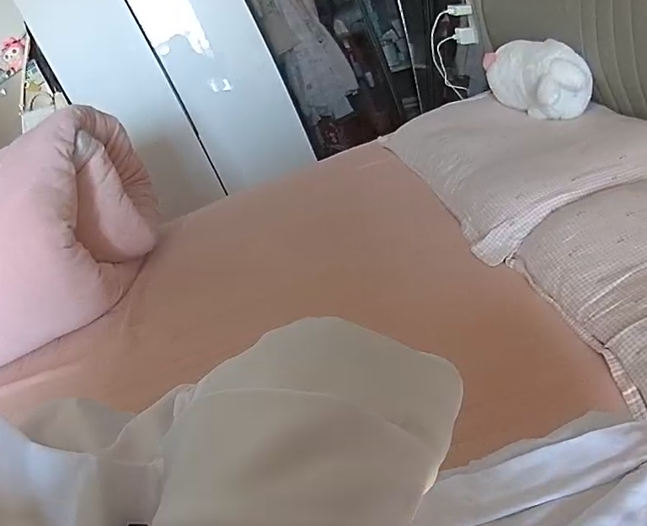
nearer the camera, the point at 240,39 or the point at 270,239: point at 270,239
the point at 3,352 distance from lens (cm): 92.4
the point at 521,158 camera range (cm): 82.7
